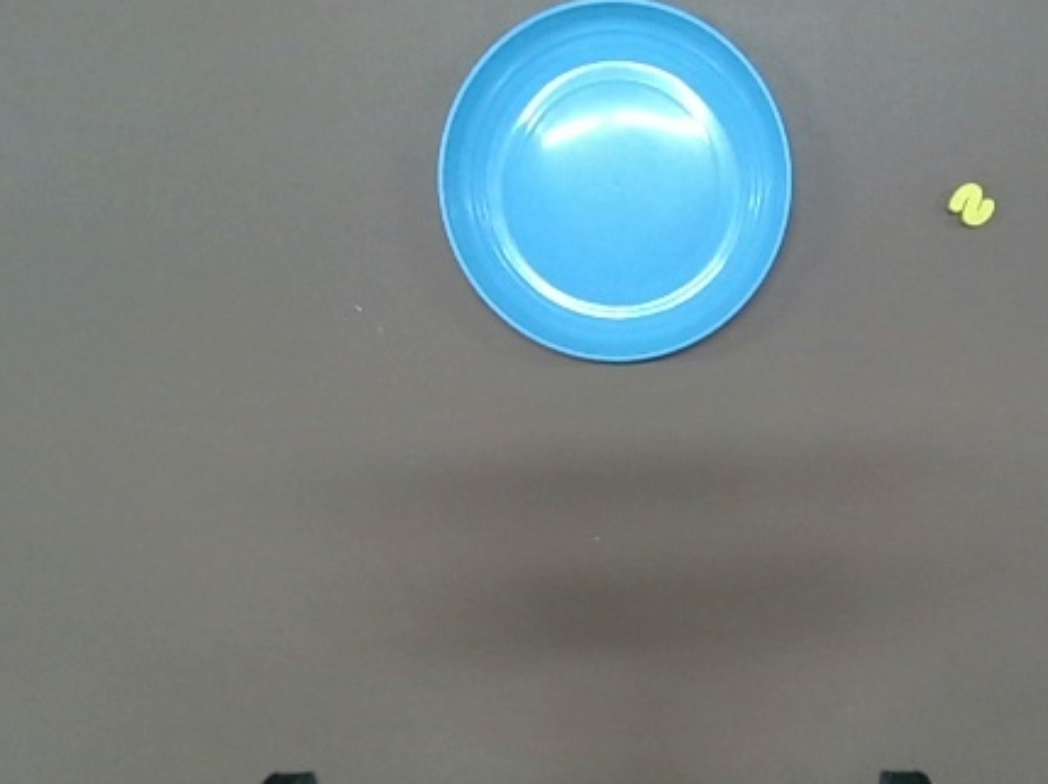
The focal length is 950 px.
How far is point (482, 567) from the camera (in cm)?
60.2
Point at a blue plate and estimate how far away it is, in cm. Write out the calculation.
Position in the image: (614, 162)
Endpoints: (489, 53), (741, 305)
Size in pixels = √((741 - 489)² + (305 - 53)²) = 356 px
True size ≈ 19.7 cm
Distance = focal length × true size / size in pixels = 950 × 19.7 / 356 = 52.6 cm
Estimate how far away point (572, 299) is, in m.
0.558
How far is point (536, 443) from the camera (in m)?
0.584
